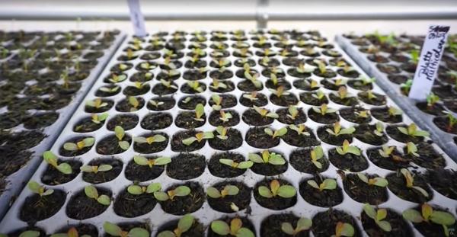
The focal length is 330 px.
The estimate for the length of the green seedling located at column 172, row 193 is 3 centimeters.
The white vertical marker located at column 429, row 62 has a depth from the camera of 40 centimeters.
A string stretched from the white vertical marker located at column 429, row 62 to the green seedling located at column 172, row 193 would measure 34 centimeters.
